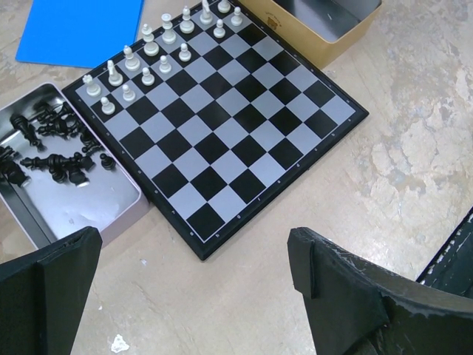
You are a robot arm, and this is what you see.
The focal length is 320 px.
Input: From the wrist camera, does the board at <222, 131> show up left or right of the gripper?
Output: Right.
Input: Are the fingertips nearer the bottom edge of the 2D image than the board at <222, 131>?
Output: Yes.
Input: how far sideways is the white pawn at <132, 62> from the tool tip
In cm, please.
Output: I'd say 10 centimeters left.
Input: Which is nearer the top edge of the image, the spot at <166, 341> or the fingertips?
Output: The fingertips are closer to the top edge than the spot at <166, 341>.
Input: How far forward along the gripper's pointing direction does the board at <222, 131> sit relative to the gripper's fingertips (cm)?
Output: The board at <222, 131> is 23 centimeters ahead.
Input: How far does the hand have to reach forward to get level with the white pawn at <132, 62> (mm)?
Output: Something like 309 millimeters.
